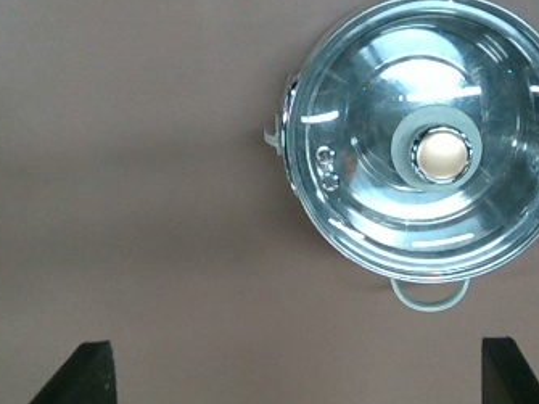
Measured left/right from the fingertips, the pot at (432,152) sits 82 mm right.
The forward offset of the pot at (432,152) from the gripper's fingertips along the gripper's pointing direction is 302 mm.
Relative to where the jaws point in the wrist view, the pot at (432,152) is 3 mm up.
